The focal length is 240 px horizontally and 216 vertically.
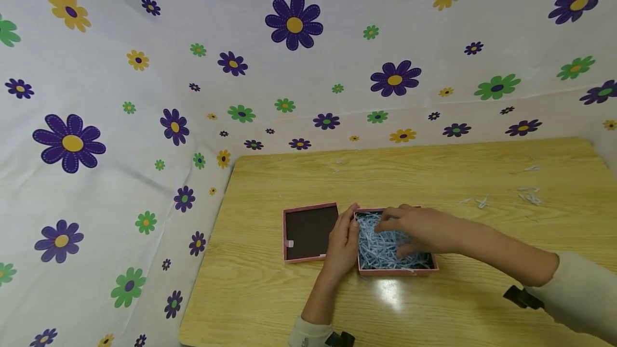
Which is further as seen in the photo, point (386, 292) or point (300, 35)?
point (386, 292)

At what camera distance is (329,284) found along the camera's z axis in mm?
451

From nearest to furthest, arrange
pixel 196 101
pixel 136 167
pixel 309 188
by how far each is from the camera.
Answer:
pixel 136 167, pixel 196 101, pixel 309 188

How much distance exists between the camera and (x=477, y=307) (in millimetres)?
472

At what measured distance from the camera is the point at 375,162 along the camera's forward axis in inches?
27.78

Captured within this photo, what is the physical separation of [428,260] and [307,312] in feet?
0.873

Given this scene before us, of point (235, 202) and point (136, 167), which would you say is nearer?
point (136, 167)

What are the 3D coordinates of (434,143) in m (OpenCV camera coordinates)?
(0.359, -0.094, 0.672)

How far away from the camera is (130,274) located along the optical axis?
443mm

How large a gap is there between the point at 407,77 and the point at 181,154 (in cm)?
55.9

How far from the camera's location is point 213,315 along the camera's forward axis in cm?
56.6

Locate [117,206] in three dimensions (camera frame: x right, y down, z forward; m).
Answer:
(-0.357, 0.068, 0.446)

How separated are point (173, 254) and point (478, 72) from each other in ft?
2.594

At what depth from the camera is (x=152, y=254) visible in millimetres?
502

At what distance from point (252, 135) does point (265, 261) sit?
40.6 centimetres

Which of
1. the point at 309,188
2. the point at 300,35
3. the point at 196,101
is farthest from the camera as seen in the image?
the point at 309,188

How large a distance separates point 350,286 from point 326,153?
420 millimetres

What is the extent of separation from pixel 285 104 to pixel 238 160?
0.348m

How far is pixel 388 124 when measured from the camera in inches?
24.66

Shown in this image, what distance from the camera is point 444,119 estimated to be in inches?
23.41

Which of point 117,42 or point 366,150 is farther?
point 366,150

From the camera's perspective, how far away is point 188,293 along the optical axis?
1.964 ft

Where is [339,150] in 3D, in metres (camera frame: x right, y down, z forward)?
(0.102, -0.082, 0.747)
